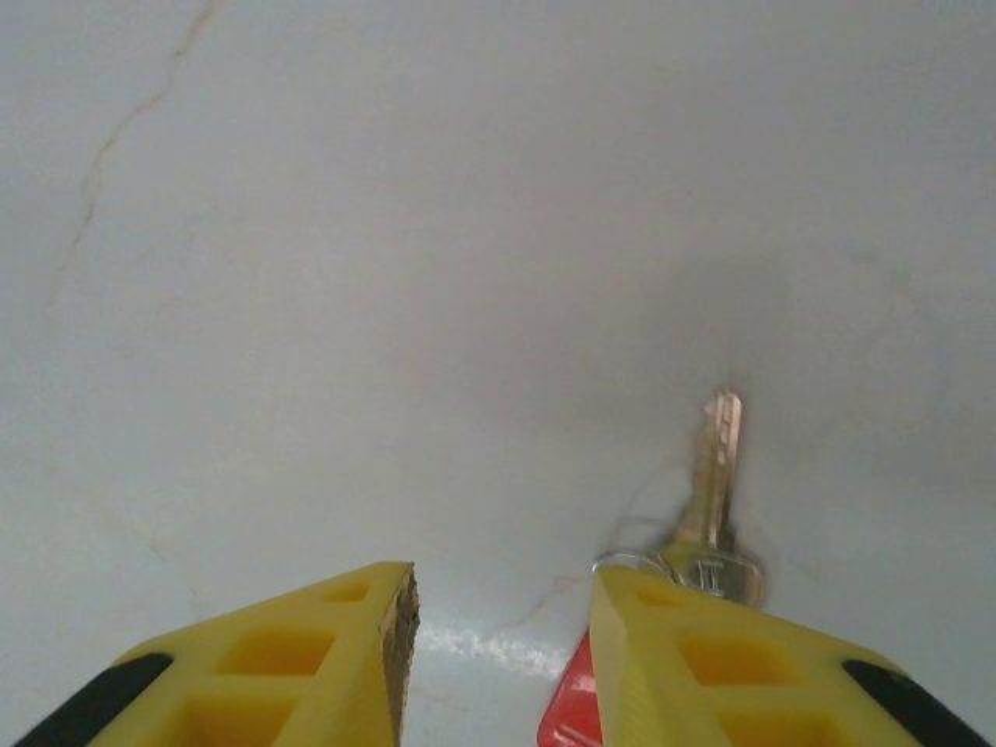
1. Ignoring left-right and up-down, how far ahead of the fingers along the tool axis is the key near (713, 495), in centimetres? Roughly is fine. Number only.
3
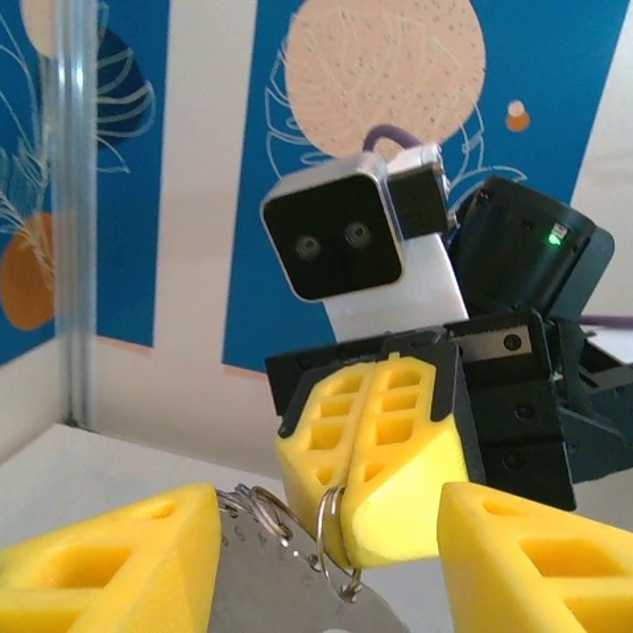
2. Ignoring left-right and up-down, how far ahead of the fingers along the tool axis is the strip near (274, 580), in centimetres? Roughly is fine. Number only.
2
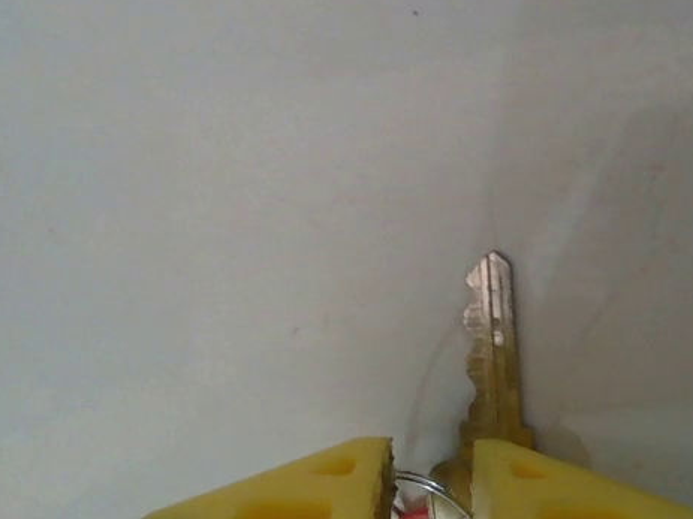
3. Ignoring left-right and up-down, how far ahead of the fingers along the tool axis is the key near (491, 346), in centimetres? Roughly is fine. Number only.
1
